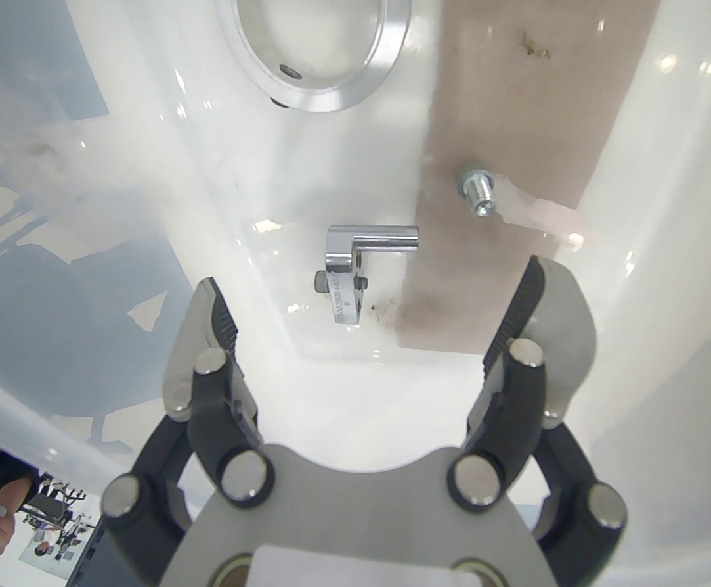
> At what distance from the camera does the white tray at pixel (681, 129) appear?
I'd say 0.087 m.
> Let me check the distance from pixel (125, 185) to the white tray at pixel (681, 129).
Close to 0.211 m.
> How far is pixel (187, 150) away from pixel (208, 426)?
My estimate is 0.097 m.
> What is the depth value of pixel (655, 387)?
Estimated at 0.190 m.
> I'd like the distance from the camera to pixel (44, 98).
Roughly 0.099 m.
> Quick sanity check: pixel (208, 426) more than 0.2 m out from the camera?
No.
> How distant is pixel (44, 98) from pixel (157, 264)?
I'd say 0.077 m.
